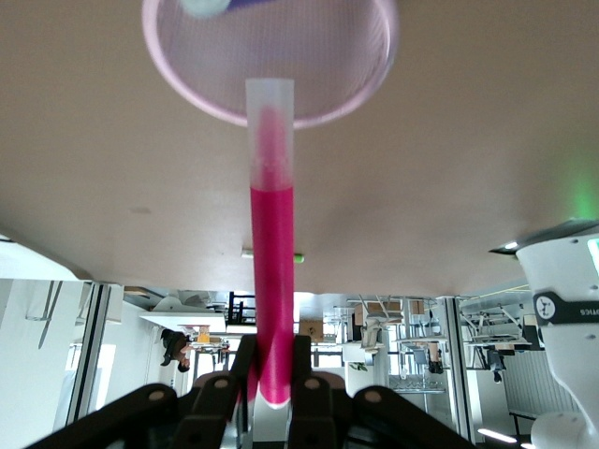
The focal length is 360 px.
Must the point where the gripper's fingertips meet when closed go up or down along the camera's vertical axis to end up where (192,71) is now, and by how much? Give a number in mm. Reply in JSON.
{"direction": "up", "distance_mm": 124}

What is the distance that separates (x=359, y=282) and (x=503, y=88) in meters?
0.77

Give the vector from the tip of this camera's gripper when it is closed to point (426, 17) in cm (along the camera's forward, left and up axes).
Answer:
(6.4, -9.0, 19.2)

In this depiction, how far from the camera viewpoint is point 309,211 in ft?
1.76

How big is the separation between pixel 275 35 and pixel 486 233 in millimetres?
560

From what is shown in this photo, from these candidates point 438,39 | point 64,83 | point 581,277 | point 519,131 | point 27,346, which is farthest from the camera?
point 27,346

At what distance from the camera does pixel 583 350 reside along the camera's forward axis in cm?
54.1

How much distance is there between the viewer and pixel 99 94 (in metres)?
0.30

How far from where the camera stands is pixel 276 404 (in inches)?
5.84

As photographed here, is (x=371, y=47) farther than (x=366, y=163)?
No

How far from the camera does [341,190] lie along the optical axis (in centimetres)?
46.5

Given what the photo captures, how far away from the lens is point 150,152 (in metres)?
0.38

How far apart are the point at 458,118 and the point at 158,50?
27.4 cm

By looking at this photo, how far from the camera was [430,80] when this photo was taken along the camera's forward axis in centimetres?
27.9

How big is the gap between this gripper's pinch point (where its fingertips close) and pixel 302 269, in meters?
0.72

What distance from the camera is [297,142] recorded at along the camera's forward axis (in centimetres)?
36.3

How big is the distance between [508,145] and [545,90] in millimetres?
81

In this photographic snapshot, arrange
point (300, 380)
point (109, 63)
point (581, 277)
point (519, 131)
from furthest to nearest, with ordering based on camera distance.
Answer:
1. point (581, 277)
2. point (519, 131)
3. point (109, 63)
4. point (300, 380)

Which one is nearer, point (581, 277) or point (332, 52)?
point (332, 52)

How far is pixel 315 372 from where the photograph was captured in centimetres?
13.0

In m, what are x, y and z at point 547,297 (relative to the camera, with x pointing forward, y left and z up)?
(0.585, -0.401, -0.117)

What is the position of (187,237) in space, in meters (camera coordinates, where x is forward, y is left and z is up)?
(0.657, 0.207, -0.020)

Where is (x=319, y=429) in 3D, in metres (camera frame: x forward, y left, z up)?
(0.090, -0.004, -0.051)

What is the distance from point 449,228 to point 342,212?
0.19 meters

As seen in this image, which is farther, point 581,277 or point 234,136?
point 581,277

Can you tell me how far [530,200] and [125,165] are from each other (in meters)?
0.51

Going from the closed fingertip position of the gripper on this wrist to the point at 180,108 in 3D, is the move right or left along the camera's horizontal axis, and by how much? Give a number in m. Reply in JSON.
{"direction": "left", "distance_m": 0.095}
